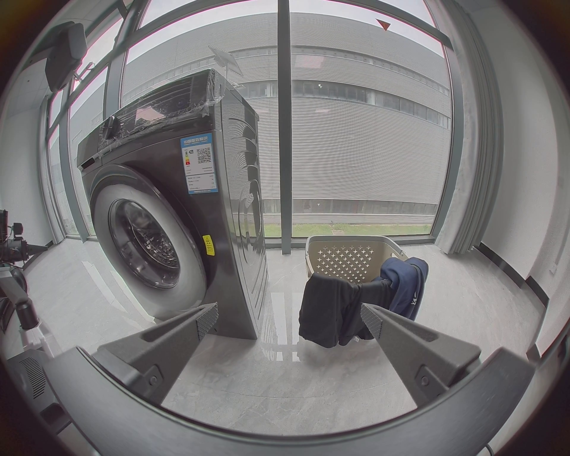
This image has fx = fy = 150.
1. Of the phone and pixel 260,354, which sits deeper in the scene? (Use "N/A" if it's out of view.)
N/A
